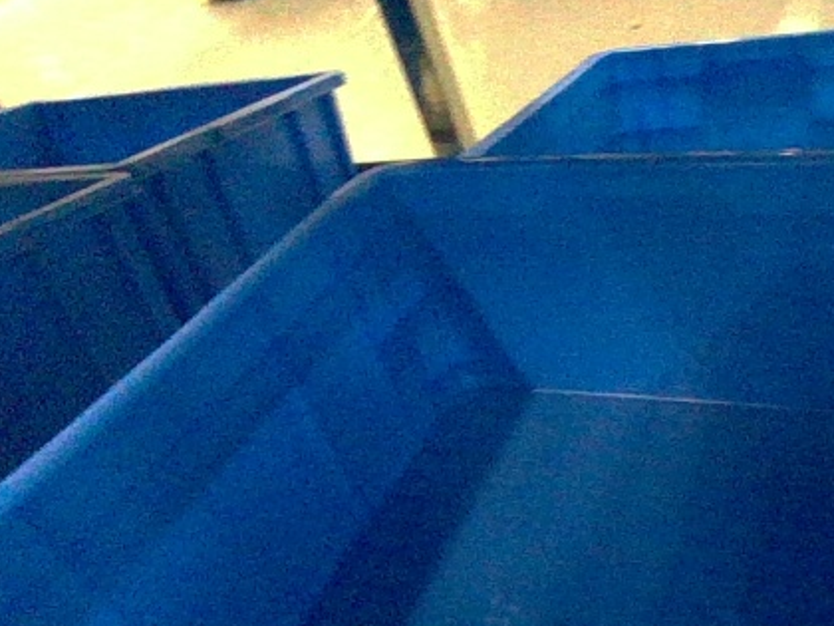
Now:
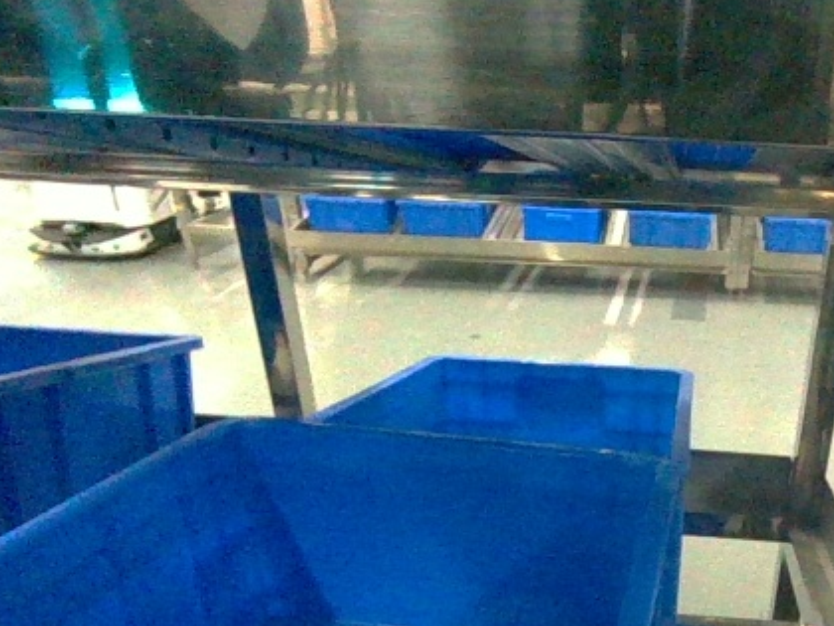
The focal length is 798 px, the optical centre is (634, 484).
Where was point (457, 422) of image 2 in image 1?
[634, 134]
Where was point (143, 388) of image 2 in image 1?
[297, 141]
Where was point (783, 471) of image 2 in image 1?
out of view
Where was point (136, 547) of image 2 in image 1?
[305, 336]
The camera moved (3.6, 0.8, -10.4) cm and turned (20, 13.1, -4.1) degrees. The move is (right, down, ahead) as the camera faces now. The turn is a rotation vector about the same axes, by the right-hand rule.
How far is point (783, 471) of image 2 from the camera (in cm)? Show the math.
In image 1: out of view, so can't triangulate
Depth: about 97.6 cm
